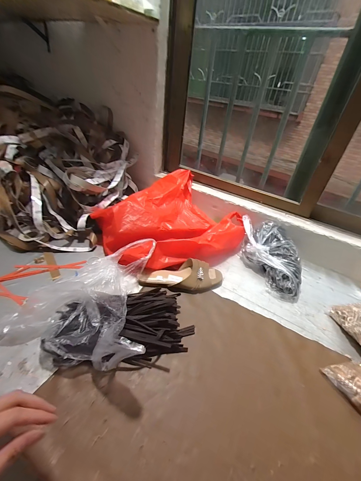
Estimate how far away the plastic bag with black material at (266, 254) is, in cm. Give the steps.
Opposite edges: (243, 216), (296, 301)
Real span ≈ 32.2 cm
Span in pixels = √((296 - 243)² + (301 - 216)²) = 100 px
Focal length ≈ 220 px
Distance = focal length · real span / span in pixels = 220 · 32.2 / 100 = 70.8 cm
